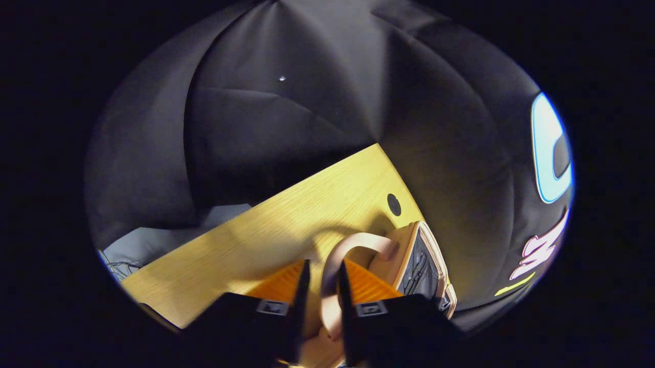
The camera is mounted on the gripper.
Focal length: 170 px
camera-to-point at (245,292) distance = 10 centimetres
dist the point at (245,292) to the point at (321,71) = 41 centimetres
far object the point at (315,257) vs the point at (219,115) = the point at (219,115)
depth order the point at (448,127) vs the point at (348,123) - farther = the point at (348,123)
distance from camera to the point at (321,71) = 26 centimetres
depth reading for the point at (236,155) = 35 centimetres
